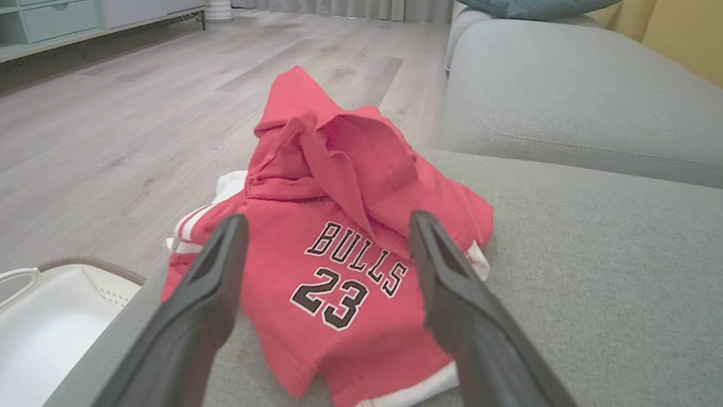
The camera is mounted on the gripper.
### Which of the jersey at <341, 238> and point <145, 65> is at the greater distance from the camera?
point <145, 65>

